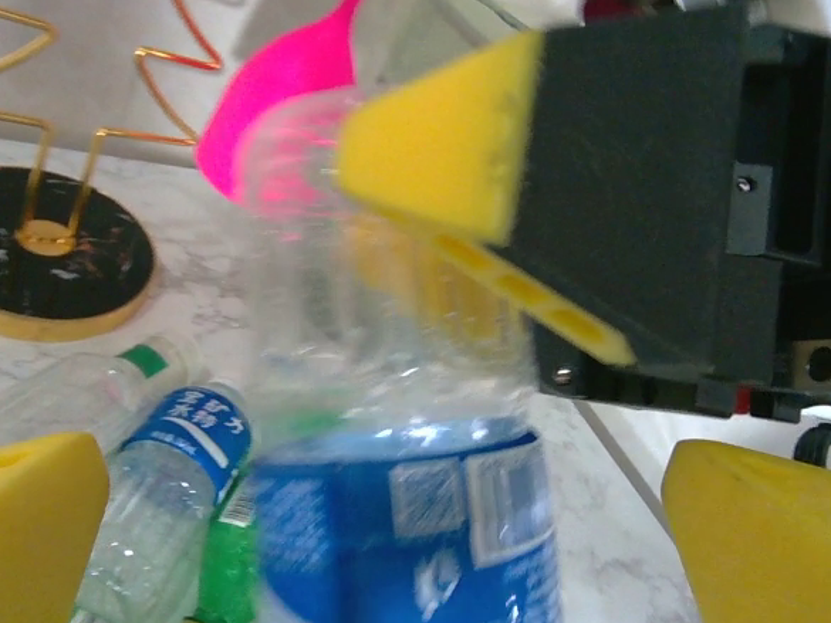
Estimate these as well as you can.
- Suppose the white bottle located at [91, 393] stays put and the green bottle located at [225, 613] is blown toward it. Would the green bottle located at [225, 613] drift to the right in the photo?
A: no B: yes
- A: no
- Cutting the print down the middle and keeping only the right piece, would you still have most of the green bottle located at [225, 613]?
A: no B: yes
- A: no
